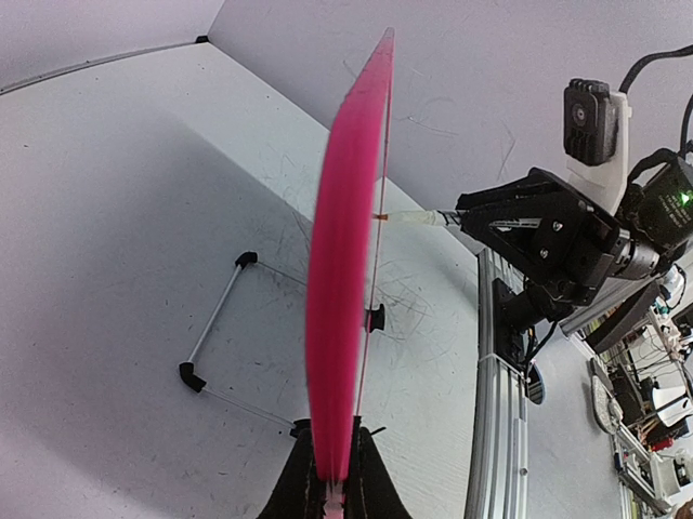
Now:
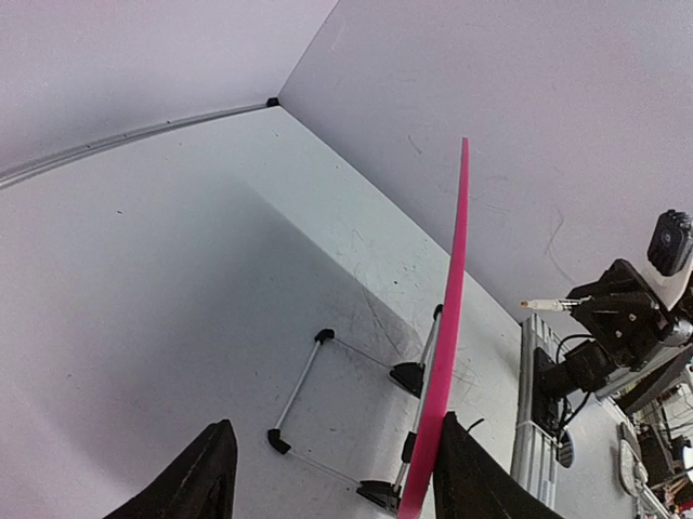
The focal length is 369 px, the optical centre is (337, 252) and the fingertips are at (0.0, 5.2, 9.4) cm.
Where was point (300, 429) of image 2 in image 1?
[218, 363]
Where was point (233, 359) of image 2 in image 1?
[140, 287]
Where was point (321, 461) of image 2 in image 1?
[245, 399]
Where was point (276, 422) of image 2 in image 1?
[189, 355]
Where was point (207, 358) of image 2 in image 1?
[111, 288]
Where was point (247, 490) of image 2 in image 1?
[157, 436]
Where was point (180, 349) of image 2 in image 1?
[81, 280]
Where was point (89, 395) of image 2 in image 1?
out of view
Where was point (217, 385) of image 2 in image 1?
[121, 316]
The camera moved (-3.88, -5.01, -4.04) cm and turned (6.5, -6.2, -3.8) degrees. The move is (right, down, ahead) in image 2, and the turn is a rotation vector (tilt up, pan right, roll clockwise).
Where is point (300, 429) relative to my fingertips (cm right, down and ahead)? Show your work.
Match in image 1: (218, 363)
Lens distortion: too large to triangulate
Depth ≈ 32.2 cm
Right of the camera ≈ -3.5 cm
Down from the camera ≈ 16.8 cm
Offset = (right, down, depth) - fingertips = (-3.5, 16.8, 32.2) - (0.0, 5.2, 9.4) = (-3.5, 11.6, 22.8) cm
Between the fingers? no
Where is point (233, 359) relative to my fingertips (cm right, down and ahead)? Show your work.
Match in image 1: (140, 287)
Lens distortion: too large to triangulate
Depth ≈ 33.2 cm
Right of the camera ≈ -9.9 cm
Down from the camera ≈ 10.1 cm
Offset = (right, down, depth) - fingertips = (-9.9, 10.1, 33.2) - (0.0, 5.2, 9.4) = (-9.9, 4.9, 23.8) cm
Between the fingers? no
